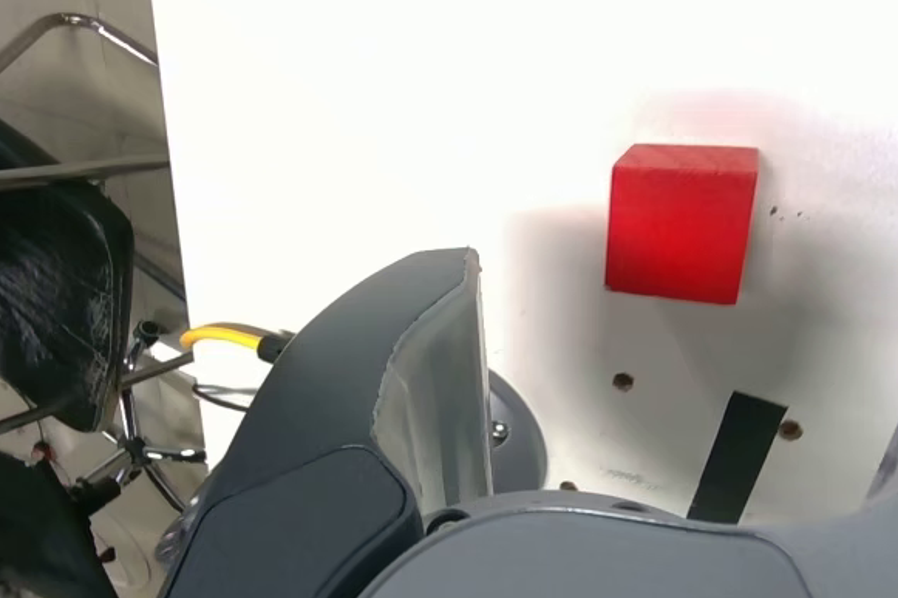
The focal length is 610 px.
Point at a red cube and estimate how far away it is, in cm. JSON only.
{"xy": [680, 200], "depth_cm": 17.3}
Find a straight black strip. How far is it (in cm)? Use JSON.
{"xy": [748, 425], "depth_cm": 23.5}
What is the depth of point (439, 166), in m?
0.241
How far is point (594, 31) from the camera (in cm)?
19.9
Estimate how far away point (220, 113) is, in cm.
27.2
